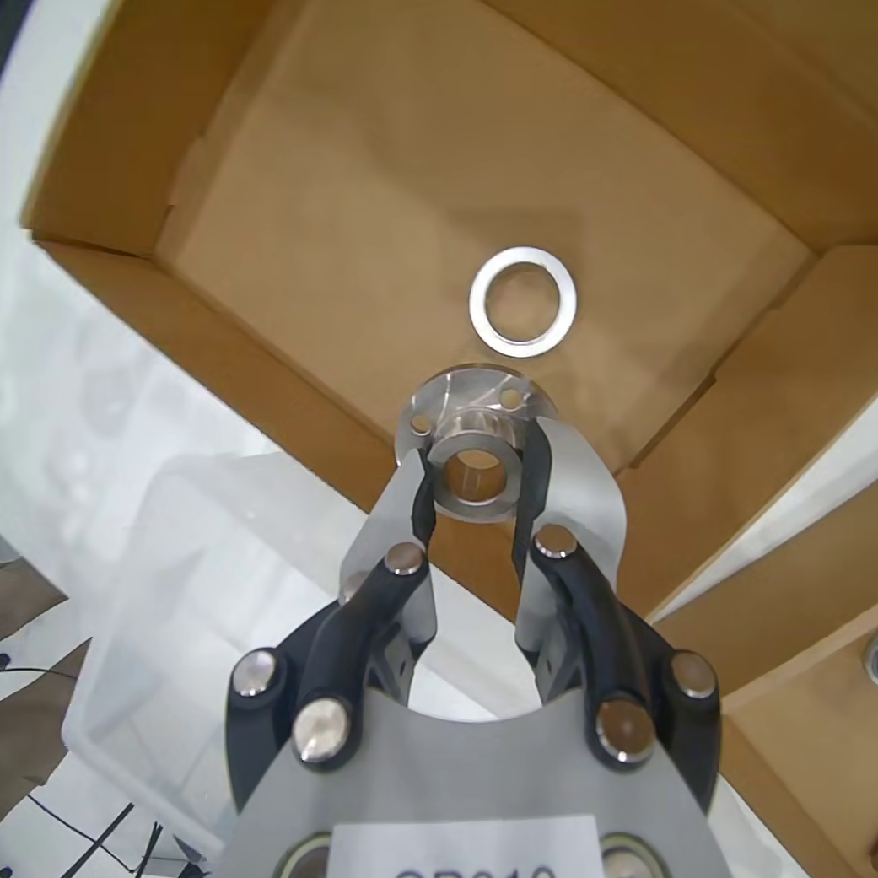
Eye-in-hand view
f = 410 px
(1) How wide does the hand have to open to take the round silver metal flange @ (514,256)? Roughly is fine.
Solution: 0.05m
